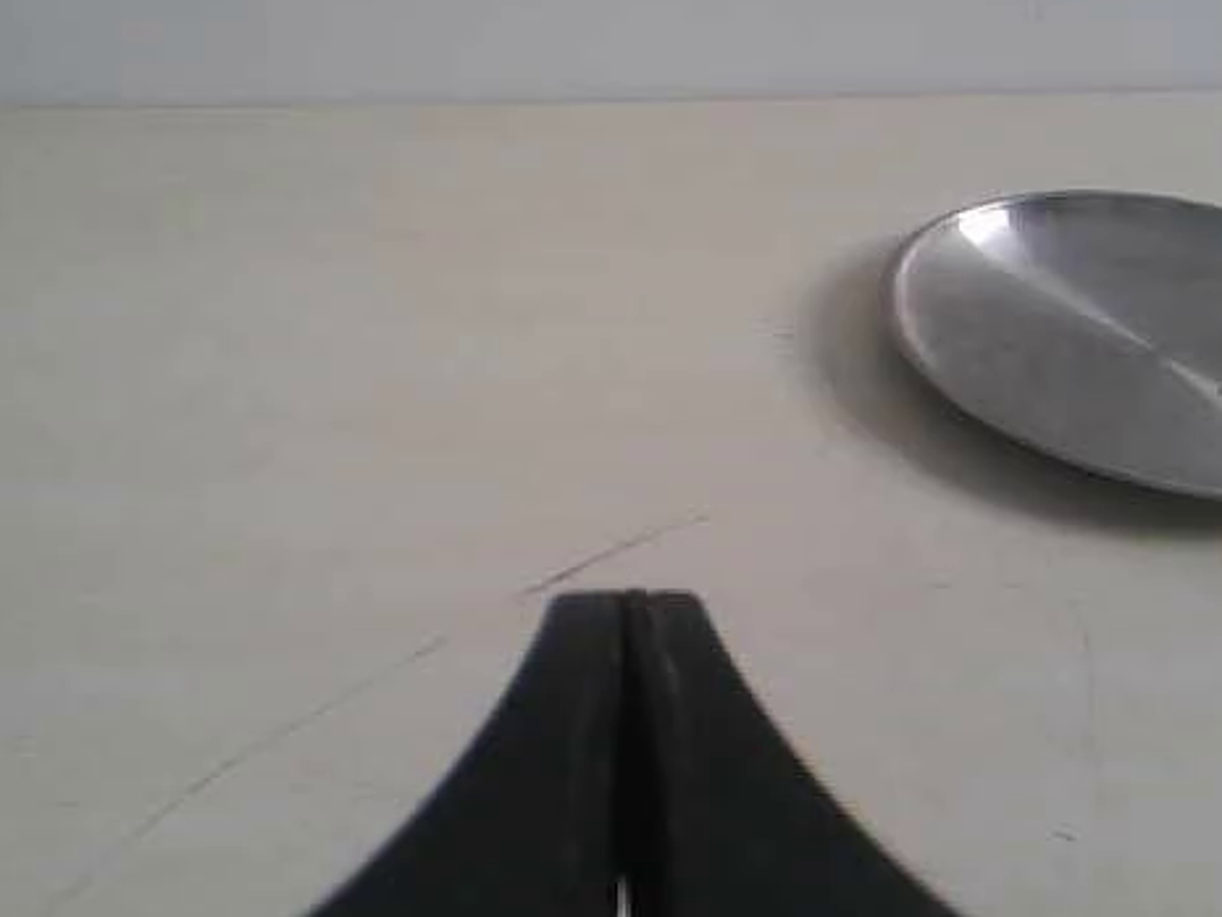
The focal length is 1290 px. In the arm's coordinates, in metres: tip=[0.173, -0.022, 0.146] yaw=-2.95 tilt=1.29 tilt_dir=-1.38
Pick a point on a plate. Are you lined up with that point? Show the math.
Plate: pixel (1176, 340)
Spot straight below the gripper: below the picture
Gap right in the picture ≈ 0.203 m
Gap up in the picture ≈ 0.311 m
Picture right, in the arm's axes = (cos(yaw), sin(yaw)) = (cos(-2.95), sin(-2.95)) = (-0.982, -0.190)
Picture up, in the arm's axes = (-sin(yaw), cos(yaw)) = (0.190, -0.982)
Move = gap right × picture right + gap up × picture up = 0.203 × (-0.982, -0.190) + 0.311 × (0.190, -0.982) = (-0.140, -0.344) m
New position = tip + move = (0.173, -0.022) + (-0.140, -0.344) = (0.033, -0.366) m
Distance to move = √((-0.140)² + (-0.344)²) = 0.371 m
Lined up (within 0.02 m)? 0.371 ≥ 0.02, so no
